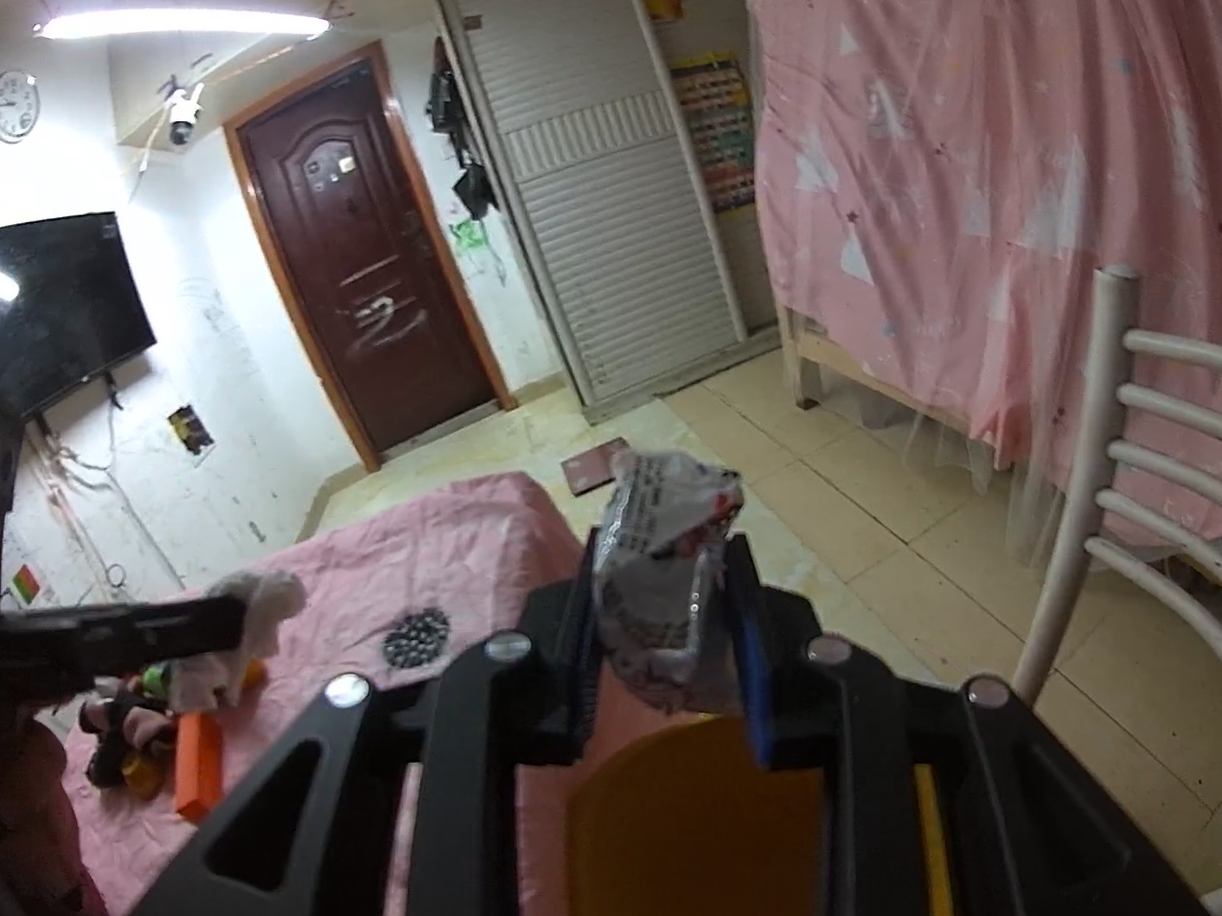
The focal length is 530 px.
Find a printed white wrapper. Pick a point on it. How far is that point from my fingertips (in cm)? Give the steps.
Where the fingertips would meet: pixel (670, 571), depth ≈ 12.9 cm
Printed white wrapper: pixel (659, 552), depth ≈ 10.1 cm
Ahead = object depth - fingertip depth = 10.1 - 12.9 = -2.8 cm
Right of the fingertips ≈ -0.2 cm
Down from the fingertips ≈ -1.2 cm
Straight-line distance = sqrt(ahead^2 + right^2 + down^2) = sqrt((-2.8)^2 + (-0.2)^2 + (-1.2)^2) = 3.1 cm
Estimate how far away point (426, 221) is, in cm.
223.7
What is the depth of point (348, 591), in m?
0.325
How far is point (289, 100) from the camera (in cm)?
177.1
